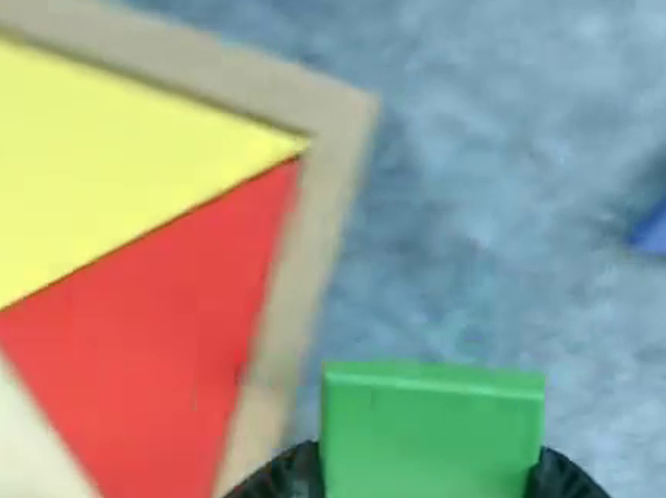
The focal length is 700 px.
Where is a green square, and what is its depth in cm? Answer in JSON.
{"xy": [430, 447], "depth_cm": 11.1}
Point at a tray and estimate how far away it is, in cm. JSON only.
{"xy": [337, 134], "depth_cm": 12.3}
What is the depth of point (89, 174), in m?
0.12
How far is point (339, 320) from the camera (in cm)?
14.1
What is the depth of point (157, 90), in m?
0.12
